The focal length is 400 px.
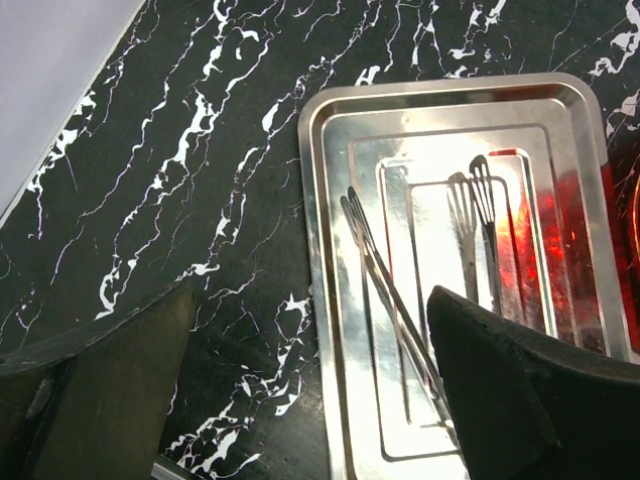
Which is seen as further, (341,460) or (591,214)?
(591,214)

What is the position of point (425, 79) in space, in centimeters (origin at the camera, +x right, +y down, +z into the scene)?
(9.3, -14.1, 34.7)

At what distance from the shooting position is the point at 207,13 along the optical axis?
1.128ft

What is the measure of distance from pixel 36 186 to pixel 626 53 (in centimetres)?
52.8

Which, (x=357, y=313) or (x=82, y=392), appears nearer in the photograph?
(x=82, y=392)

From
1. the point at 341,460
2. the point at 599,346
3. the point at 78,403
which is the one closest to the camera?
the point at 78,403

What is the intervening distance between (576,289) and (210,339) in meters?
0.307

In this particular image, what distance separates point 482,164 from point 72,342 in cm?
33.1

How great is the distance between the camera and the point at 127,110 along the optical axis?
0.331 meters

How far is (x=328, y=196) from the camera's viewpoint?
33.0cm

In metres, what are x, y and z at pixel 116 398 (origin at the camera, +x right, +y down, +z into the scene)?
(-0.048, 0.038, 0.092)

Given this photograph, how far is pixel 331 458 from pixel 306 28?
36.0 cm

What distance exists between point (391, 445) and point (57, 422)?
0.958 ft

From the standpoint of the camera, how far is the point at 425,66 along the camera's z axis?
1.141 feet

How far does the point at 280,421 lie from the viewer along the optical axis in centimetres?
31.0

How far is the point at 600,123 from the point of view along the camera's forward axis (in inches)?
13.38

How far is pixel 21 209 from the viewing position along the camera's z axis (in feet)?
1.047

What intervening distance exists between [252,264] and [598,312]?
11.48 inches

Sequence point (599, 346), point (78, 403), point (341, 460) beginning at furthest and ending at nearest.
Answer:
point (599, 346) → point (341, 460) → point (78, 403)

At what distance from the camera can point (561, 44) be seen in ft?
1.169

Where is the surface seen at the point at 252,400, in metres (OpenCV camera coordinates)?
(-0.054, 0.128, 0.311)

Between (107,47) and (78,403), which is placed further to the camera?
(107,47)

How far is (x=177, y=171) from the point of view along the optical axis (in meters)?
0.328
